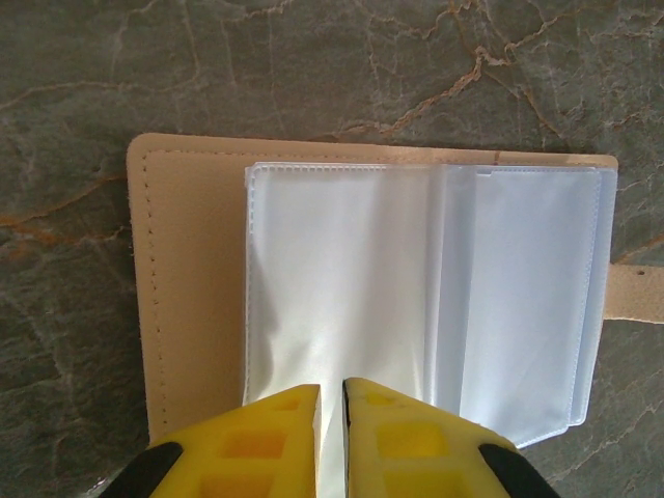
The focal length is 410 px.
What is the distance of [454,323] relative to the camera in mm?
121

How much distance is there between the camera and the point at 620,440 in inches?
7.38

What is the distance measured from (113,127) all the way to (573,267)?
0.469ft

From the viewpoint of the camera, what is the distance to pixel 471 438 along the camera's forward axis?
0.212 ft

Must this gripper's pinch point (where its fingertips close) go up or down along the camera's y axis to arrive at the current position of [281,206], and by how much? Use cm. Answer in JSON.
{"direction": "up", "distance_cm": 4.4}

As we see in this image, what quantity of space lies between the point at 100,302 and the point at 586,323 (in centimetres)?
15.5

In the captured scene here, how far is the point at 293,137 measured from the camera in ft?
0.324

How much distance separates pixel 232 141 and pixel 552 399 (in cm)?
14.0

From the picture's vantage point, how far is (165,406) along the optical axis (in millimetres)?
91

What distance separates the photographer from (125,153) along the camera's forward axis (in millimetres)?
83

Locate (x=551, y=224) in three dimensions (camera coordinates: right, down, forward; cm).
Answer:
(7.2, -0.8, 13.1)

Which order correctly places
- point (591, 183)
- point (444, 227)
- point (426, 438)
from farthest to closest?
point (591, 183), point (444, 227), point (426, 438)

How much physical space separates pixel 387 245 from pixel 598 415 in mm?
143

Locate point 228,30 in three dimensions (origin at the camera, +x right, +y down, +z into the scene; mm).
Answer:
(-22, -48, 89)

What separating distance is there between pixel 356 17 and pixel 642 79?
127 mm

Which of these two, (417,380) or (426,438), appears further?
(417,380)

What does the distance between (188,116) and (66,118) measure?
0.023m

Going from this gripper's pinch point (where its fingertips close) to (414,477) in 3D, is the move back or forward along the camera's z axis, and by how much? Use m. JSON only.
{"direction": "back", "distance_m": 0.036}

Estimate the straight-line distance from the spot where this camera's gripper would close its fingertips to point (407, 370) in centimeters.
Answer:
3.3

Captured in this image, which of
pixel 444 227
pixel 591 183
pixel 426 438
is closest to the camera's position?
pixel 426 438

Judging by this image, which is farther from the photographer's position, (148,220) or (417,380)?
(417,380)

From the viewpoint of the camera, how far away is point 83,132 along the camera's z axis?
0.262 feet

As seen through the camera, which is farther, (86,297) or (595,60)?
(595,60)

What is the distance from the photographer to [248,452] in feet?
0.235

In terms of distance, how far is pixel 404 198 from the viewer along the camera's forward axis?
0.109m

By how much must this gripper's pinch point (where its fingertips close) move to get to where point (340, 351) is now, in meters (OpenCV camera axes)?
(0.002, -0.008, 0.012)

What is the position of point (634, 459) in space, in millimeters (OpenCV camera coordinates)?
(148, 101, 195)
